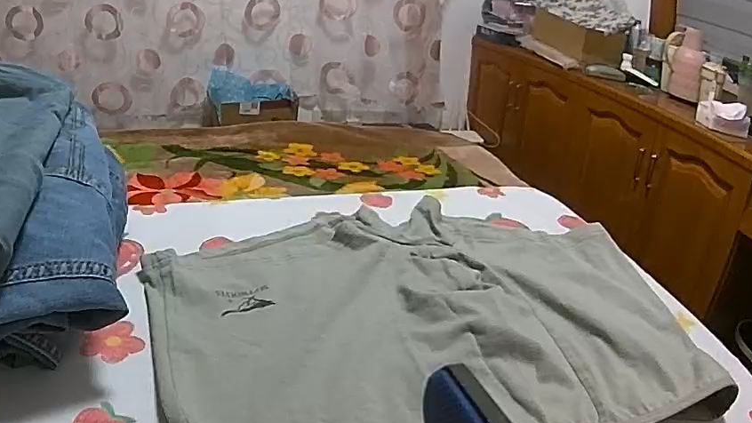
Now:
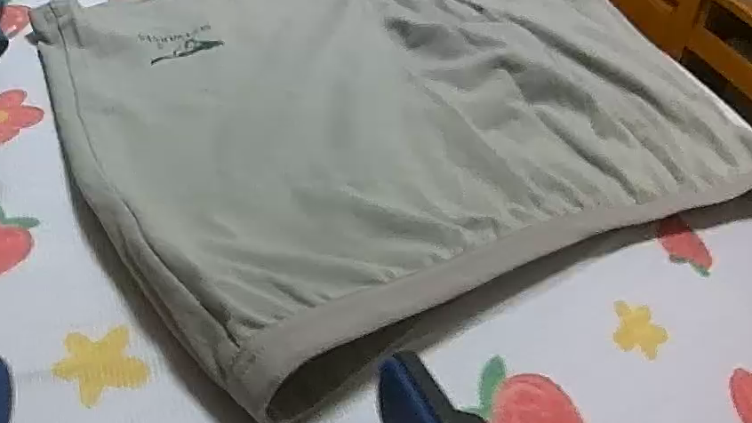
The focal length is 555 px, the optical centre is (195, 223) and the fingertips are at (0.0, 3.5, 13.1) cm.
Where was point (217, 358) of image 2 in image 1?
out of view
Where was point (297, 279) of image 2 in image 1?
out of view
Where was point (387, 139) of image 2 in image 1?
[364, 388]
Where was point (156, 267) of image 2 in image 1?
out of view
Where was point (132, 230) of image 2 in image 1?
out of view
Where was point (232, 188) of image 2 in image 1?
[254, 415]
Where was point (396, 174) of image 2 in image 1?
[362, 414]
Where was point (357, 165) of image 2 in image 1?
[336, 407]
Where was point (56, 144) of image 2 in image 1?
[151, 369]
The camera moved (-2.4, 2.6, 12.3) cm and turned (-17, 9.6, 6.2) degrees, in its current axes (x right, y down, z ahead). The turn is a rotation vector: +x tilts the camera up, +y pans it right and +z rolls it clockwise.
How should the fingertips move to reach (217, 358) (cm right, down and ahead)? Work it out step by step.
In image 1: out of view, so can't triangulate
Depth ≈ 12.9 cm
Right of the camera = (x − centre x) × depth / focal length = (217 − 195) × 12.9 / 555 = 0.5 cm
Down from the camera = (y − centre y) × depth / focal length = (358 − 223) × 12.9 / 555 = 3.1 cm
From the fingertips = (right, down, depth) − fingertips = (0.5, 3.1, 12.9) − (0.0, 3.5, 13.1) = (0.5, -0.4, -0.2) cm
If I closed now, would that point be between the fingertips? yes
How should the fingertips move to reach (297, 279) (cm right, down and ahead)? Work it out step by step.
In image 1: out of view, so can't triangulate
Depth ≈ 15.0 cm
Right of the camera = (x − centre x) × depth / focal length = (297 − 195) × 15.0 / 555 = 2.8 cm
Down from the camera = (y − centre y) × depth / focal length = (279 − 223) × 15.0 / 555 = 1.5 cm
From the fingertips = (right, down, depth) − fingertips = (2.8, 1.5, 15.0) − (0.0, 3.5, 13.1) = (2.8, -2.0, 1.9) cm
If I closed now, would that point be between the fingertips? no
